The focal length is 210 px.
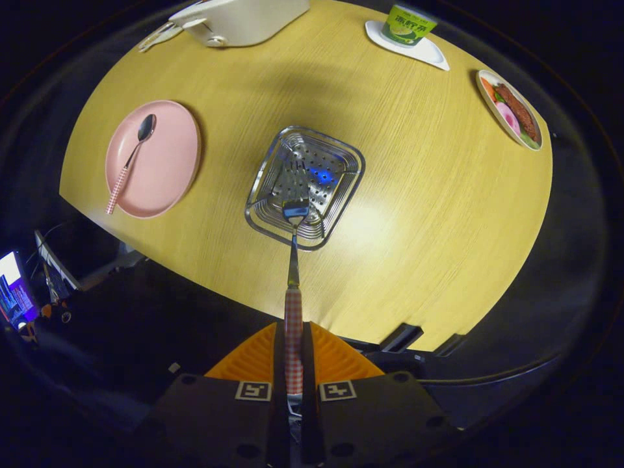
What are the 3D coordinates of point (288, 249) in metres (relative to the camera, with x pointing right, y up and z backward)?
(-0.031, -0.023, -0.279)

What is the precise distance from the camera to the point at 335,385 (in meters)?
0.062

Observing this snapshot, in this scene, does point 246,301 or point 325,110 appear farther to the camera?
point 246,301

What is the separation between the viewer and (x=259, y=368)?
7.9 cm

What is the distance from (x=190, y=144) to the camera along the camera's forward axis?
9.27 inches

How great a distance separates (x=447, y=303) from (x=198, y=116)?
1.707 feet

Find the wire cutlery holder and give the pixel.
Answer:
(343, 195)

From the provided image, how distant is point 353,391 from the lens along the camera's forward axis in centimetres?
5.7

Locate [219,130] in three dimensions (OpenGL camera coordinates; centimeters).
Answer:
(-12.1, 16.2, -23.6)

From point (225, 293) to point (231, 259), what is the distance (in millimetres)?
75

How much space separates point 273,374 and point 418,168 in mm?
278

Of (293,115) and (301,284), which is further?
(301,284)

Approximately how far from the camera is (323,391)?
5.8 centimetres

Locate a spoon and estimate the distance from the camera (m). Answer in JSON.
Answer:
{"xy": [131, 159], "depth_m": 0.240}

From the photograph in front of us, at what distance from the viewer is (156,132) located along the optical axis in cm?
22.9

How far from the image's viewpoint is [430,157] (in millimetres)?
229

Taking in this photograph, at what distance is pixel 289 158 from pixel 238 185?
77 mm

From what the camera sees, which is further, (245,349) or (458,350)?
(458,350)

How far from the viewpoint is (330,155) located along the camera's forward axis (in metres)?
0.235
